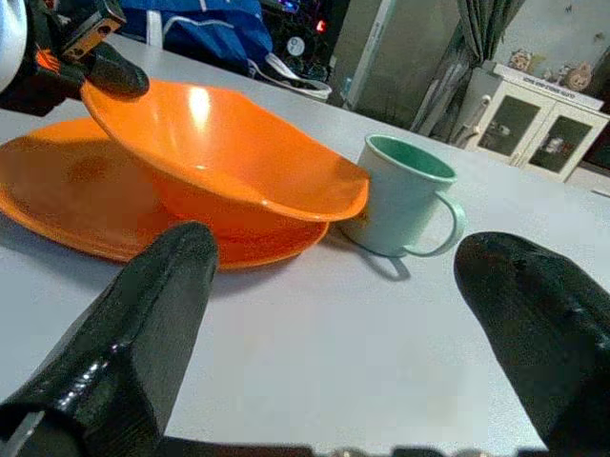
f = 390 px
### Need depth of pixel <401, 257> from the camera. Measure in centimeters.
approx. 31.0cm

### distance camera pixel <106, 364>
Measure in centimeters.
approx. 5.5cm

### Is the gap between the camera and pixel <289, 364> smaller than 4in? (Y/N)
N

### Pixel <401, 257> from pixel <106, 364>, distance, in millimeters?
approx. 276mm

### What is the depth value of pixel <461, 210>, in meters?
approx. 0.291m

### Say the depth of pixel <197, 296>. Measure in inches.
approx. 3.4in

